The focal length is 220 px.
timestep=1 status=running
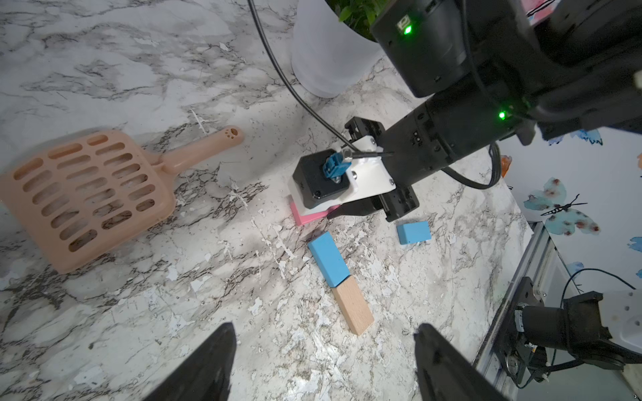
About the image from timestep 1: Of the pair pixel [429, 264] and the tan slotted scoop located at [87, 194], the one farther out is pixel [429, 264].
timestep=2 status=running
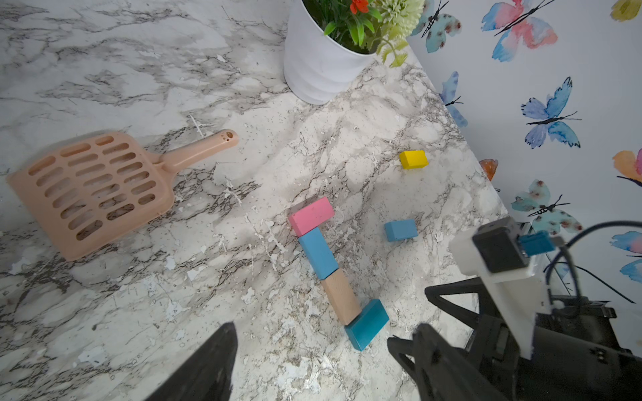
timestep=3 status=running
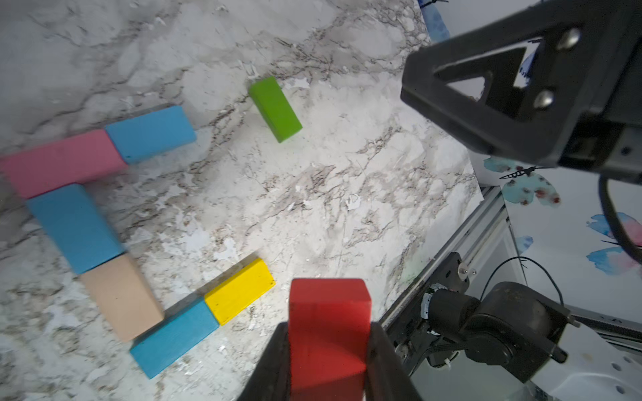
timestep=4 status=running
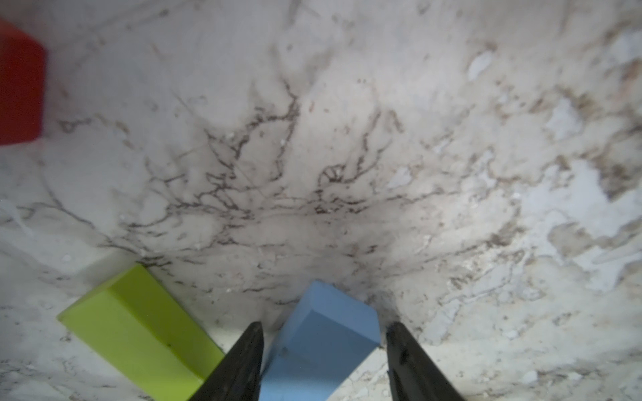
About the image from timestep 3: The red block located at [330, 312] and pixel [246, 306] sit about 19cm from each other.
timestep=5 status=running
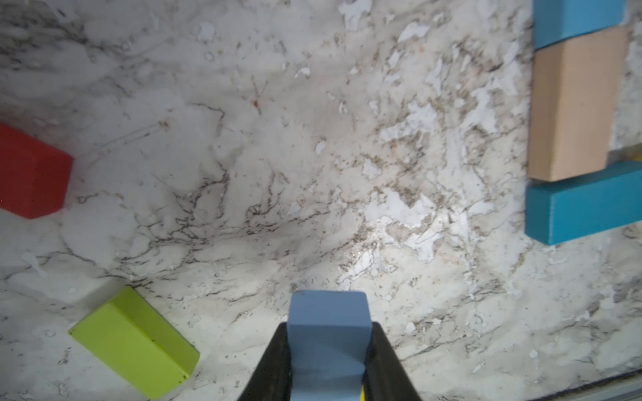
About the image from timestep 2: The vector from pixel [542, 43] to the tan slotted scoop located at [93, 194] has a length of 81cm.
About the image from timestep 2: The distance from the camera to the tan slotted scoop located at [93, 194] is 20cm.
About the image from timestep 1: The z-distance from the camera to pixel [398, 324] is 31cm.
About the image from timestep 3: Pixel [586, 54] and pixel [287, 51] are 27cm apart.
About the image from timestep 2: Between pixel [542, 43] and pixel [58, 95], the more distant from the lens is pixel [542, 43].
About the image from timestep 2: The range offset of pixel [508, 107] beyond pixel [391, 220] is 19cm.
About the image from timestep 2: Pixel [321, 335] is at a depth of 28cm.
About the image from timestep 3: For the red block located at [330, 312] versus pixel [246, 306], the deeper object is pixel [246, 306].
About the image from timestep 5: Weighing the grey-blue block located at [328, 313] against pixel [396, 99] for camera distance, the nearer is the grey-blue block located at [328, 313].
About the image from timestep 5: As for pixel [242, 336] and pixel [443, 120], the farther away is pixel [242, 336].
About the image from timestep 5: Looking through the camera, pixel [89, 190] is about 12cm away.
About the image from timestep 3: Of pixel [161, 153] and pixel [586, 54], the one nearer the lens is pixel [586, 54].
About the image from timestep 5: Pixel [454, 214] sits 13cm from the camera.
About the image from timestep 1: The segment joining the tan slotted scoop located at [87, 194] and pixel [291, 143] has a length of 21cm.
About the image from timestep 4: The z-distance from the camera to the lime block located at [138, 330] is 8cm.
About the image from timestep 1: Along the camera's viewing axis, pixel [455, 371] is 7cm out.
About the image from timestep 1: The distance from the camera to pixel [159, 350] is 19cm.
